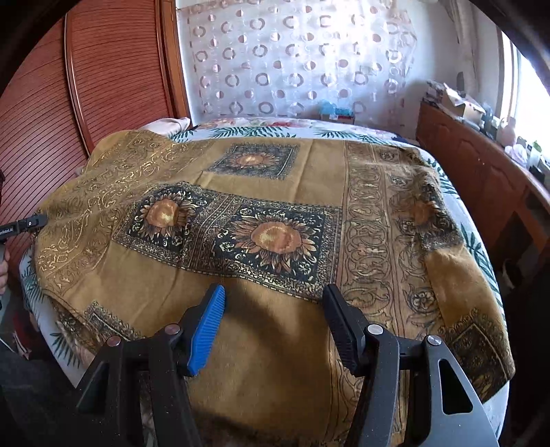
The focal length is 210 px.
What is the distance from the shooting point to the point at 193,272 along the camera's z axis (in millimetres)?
142

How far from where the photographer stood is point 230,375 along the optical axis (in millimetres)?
92

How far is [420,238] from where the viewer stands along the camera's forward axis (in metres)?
0.143

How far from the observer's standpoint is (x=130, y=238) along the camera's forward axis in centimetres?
16.8

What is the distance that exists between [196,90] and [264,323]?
2429mm

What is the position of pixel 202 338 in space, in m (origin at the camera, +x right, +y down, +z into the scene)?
(-0.030, 0.043, 0.079)

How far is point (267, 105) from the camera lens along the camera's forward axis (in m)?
1.805

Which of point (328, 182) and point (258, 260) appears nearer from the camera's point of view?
point (258, 260)

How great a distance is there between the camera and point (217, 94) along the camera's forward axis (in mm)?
1783

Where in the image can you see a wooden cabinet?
(481, 172)

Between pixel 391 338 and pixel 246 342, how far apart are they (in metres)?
0.074

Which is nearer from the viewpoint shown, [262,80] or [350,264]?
[350,264]

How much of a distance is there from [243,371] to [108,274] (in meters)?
0.142

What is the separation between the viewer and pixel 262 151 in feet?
0.913

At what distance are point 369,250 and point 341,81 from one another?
2.013 m

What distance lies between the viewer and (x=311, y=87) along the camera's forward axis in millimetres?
1596

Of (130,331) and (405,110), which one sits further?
(405,110)

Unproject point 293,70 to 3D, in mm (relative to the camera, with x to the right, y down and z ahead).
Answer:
(176, -1493, 1506)
